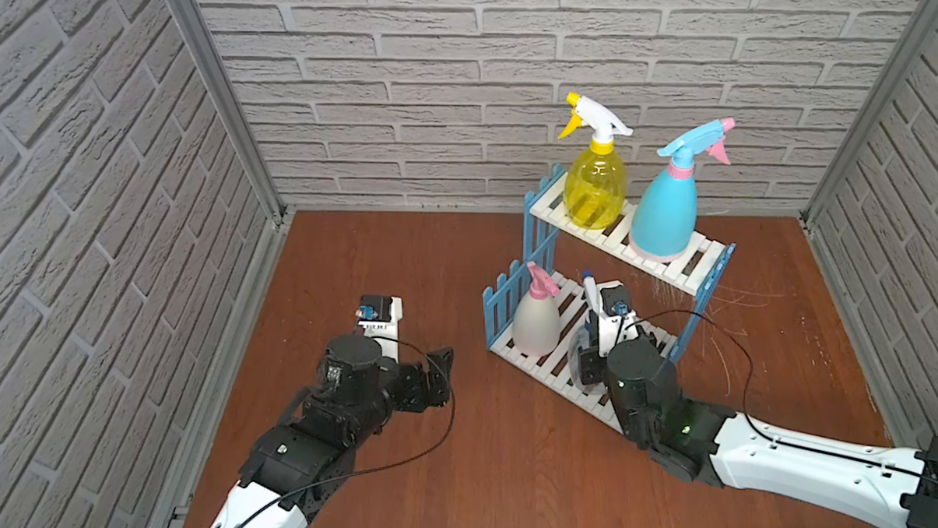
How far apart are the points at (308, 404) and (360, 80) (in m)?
0.668
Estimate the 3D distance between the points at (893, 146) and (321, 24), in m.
1.026
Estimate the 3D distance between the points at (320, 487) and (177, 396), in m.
0.548
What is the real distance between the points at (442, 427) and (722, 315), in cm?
56.0
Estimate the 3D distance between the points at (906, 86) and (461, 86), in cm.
78.1
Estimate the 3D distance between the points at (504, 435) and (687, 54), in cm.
72.4
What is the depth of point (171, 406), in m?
0.906
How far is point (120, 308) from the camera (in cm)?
77.8
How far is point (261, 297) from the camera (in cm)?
110.6
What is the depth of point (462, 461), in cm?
88.7
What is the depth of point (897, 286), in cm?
99.5
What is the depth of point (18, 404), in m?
0.622
